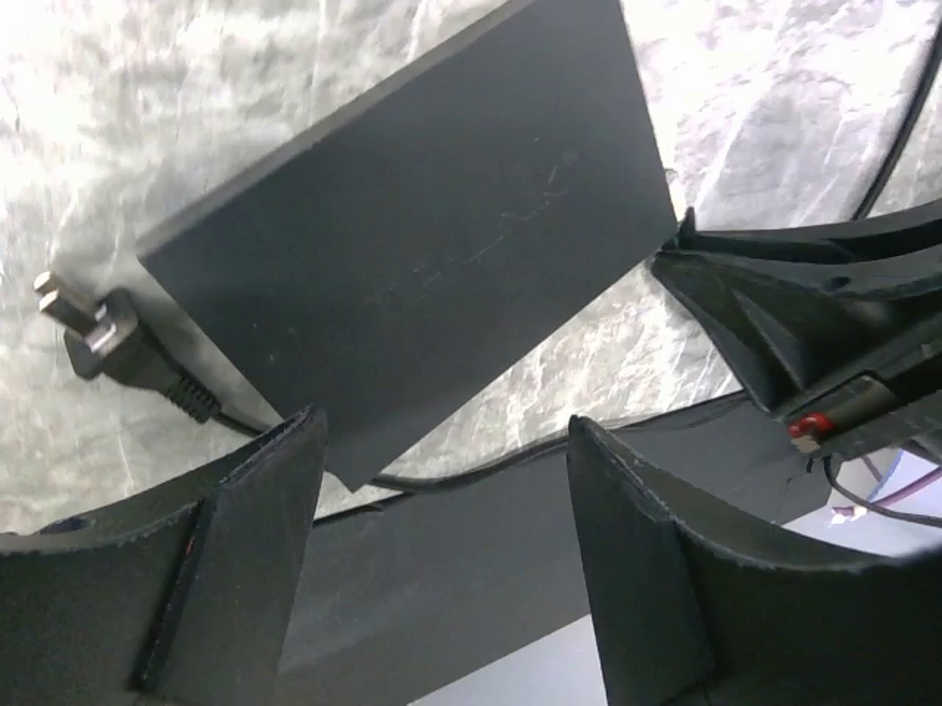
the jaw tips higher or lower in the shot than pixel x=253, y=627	higher
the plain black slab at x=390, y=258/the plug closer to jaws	the plain black slab
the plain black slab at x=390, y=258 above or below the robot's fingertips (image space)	above
